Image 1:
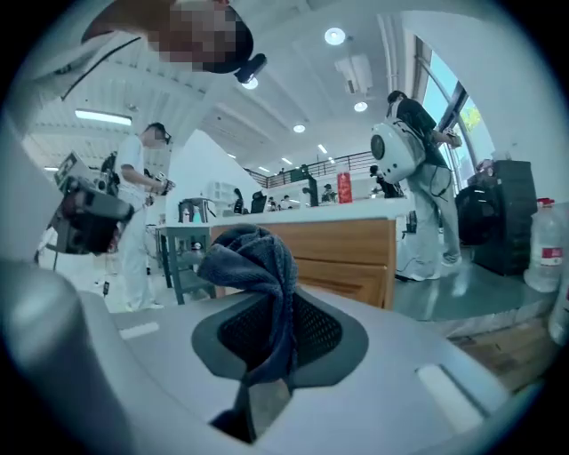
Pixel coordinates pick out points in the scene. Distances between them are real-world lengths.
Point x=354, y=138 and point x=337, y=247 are 7.2 m apart.
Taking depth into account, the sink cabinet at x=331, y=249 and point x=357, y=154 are 6.8 m apart.
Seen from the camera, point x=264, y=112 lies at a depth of 5.4 m.
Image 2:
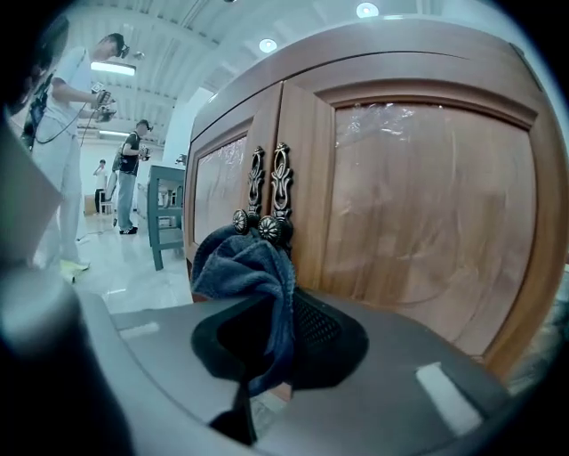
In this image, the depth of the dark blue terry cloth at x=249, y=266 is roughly 0.1 m.
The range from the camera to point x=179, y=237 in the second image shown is 1.0 m.
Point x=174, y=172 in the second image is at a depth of 0.8 m.
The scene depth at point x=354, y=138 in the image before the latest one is 5.3 m.
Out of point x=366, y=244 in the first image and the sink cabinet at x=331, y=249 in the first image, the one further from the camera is the sink cabinet at x=331, y=249 in the first image.
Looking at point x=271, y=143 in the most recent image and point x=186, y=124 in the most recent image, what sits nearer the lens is point x=271, y=143 in the most recent image.
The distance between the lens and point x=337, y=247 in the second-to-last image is 0.2 m.
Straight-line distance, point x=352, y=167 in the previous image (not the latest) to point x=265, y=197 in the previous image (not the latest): 5.1 m.
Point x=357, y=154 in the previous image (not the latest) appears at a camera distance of 5.3 m.
